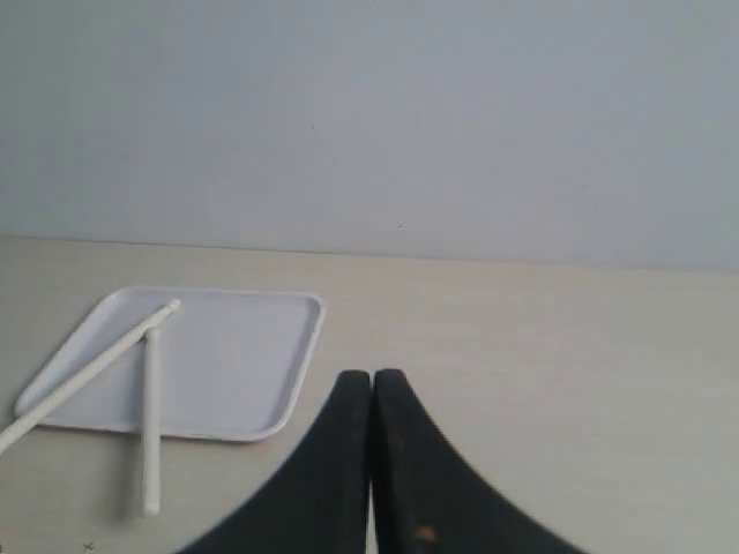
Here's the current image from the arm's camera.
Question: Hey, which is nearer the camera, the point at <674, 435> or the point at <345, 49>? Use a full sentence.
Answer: Checking the point at <674, 435> against the point at <345, 49>, the one with less depth is the point at <674, 435>.

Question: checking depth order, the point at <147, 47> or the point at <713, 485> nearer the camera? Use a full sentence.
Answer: Comparing how far the point at <147, 47> and the point at <713, 485> are from the camera, the nearer is the point at <713, 485>.

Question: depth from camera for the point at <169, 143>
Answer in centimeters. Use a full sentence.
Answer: From where the picture was taken, the point at <169, 143> is about 67.6cm away.

